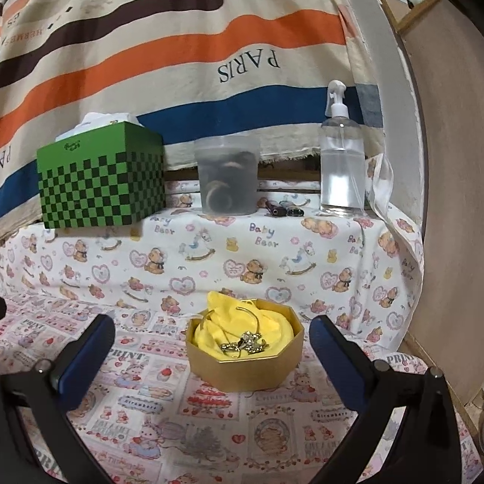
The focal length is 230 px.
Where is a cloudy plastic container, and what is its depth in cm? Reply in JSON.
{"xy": [227, 177], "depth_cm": 28.3}
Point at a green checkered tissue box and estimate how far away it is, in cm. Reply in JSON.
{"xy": [102, 177], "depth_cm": 25.8}
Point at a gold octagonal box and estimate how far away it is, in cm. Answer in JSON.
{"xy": [244, 366], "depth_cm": 17.7}
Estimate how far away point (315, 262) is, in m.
0.272
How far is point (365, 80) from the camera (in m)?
0.195
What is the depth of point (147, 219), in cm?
29.9
